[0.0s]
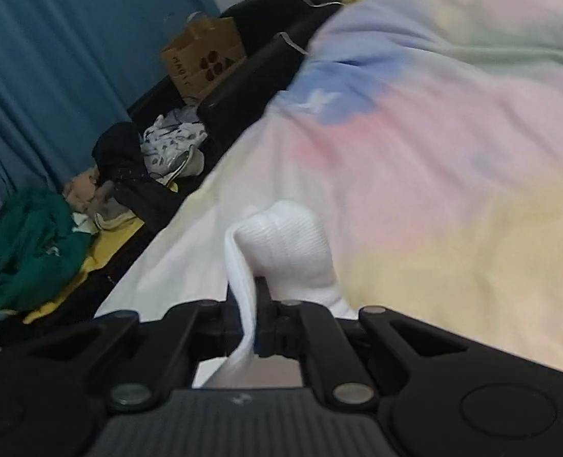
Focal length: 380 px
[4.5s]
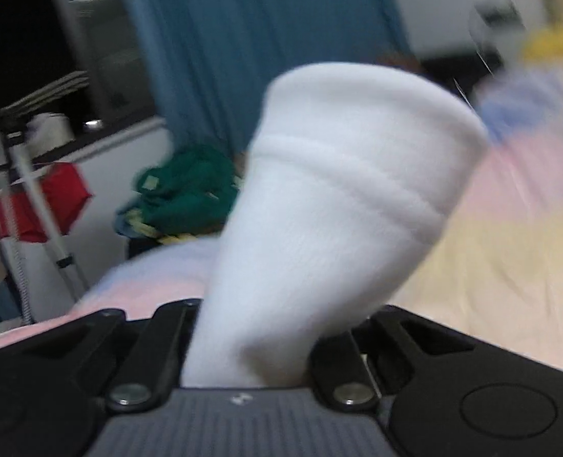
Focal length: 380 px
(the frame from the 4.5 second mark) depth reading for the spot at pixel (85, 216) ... 166.3 centimeters.
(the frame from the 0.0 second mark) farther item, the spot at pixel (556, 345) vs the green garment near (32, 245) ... The green garment near (32, 245).
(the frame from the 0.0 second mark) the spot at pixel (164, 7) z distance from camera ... 147.4 centimeters.
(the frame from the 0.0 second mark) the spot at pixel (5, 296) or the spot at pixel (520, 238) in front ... The spot at pixel (520, 238).
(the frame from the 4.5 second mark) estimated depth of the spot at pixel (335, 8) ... 164.9 centimeters.
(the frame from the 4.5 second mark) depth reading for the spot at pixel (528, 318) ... 28.5 centimeters.
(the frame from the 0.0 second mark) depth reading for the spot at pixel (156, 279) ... 45.4 centimeters.
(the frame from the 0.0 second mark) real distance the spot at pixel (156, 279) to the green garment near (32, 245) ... 82.2 centimeters.
